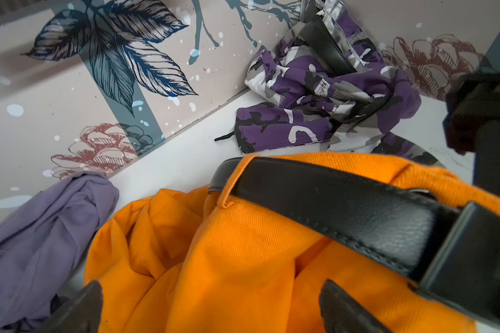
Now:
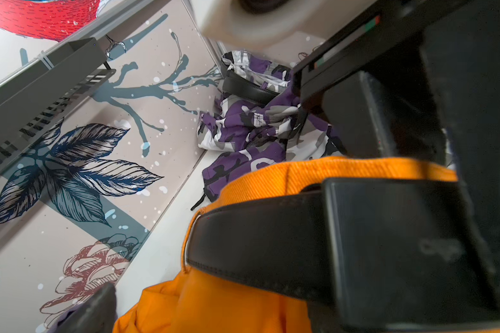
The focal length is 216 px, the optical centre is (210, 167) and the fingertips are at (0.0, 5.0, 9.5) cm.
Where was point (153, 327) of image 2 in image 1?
[162, 223]
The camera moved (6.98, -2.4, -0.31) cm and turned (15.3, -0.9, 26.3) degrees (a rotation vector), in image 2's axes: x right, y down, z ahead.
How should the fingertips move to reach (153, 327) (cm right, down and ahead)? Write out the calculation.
In image 1: (162, 223)
Lens distortion: small
Corrected for the turn = (162, 223) rotated by (-15.3, 0.9, -26.3) degrees = (207, 306)
Disparity in x = 207 − 153 = 54 px
Pixels from centre = 207 − 210 = -3 px
Depth = (focal length × move right − pixels from centre × move ahead) ÷ disparity = (216 × 6.98 − (-3) × (-0.31)) ÷ 54 = (1507.68 − 0.93) ÷ 54 = 1506.75 ÷ 54 = 27.9 cm
Right of the camera ≈ -7.4 cm
Down from the camera ≈ 19.3 cm
Offset = (right, down, depth) − fingertips = (-7.4, 19.3, 27.9) − (0.0, 5.0, 9.5) = (-7.4, 14.3, 18.4) cm
Would the fingertips close on that exact spot? no
